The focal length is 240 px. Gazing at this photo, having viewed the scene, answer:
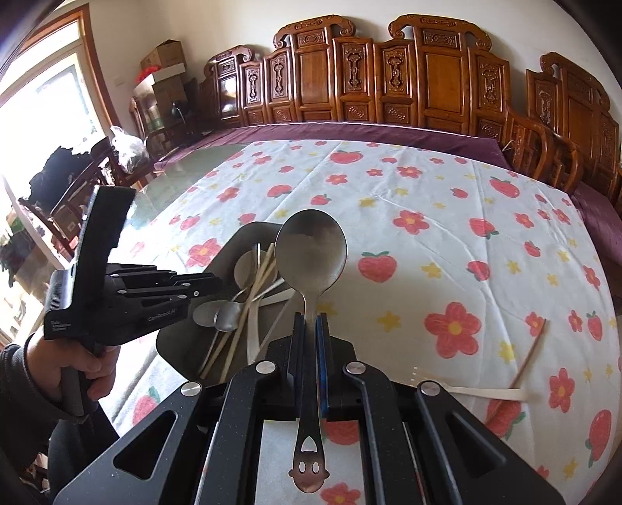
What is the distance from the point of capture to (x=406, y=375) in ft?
0.656

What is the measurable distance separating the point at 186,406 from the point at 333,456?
0.174 meters

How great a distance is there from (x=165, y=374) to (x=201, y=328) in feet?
0.263

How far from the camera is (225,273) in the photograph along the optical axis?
29.6 cm

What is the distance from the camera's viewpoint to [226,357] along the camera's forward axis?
0.241m

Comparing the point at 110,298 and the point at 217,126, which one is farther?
the point at 217,126

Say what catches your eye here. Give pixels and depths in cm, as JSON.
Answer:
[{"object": "metal spoon", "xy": [310, 253], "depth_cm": 14.0}, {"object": "tray", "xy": [237, 237], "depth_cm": 30.4}, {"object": "fork", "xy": [478, 390], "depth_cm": 16.7}]

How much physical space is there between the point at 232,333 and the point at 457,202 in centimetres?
41.0

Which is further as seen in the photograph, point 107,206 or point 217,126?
point 217,126

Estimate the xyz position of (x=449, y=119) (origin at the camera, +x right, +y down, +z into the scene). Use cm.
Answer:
(67.3, -68.4, 85.3)

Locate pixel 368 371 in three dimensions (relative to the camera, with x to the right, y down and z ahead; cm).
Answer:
(2.1, 3.9, 7.7)

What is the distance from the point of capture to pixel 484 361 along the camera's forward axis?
18.4 centimetres

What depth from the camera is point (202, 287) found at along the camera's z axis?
21.4 cm

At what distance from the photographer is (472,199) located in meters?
0.358

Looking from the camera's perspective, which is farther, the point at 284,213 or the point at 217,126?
the point at 217,126

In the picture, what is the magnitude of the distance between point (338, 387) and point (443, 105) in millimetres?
1263

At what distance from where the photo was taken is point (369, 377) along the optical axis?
0.074 meters

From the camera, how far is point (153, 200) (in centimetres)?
60.6
